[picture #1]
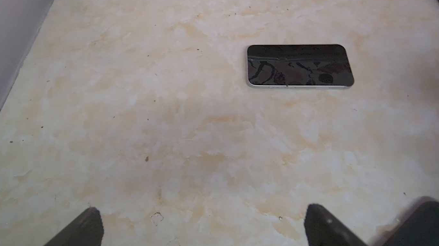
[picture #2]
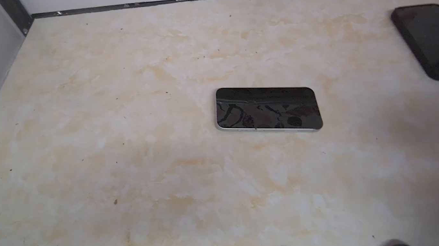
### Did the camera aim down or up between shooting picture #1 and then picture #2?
up

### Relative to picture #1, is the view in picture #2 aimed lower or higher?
higher

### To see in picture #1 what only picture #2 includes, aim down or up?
up

